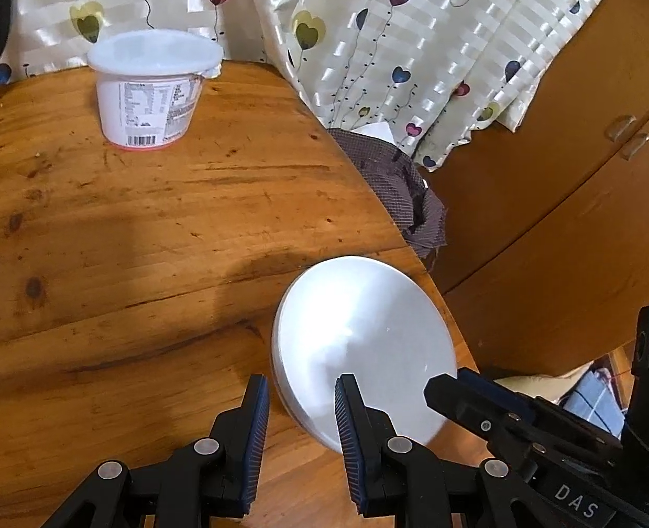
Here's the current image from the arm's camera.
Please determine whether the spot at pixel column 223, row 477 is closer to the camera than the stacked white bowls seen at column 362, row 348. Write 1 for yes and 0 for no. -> 1
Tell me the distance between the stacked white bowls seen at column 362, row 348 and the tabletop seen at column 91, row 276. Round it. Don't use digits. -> seventeen centimetres
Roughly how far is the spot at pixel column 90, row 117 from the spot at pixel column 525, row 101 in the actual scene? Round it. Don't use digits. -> ninety centimetres
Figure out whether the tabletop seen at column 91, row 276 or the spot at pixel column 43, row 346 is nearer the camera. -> the spot at pixel column 43, row 346
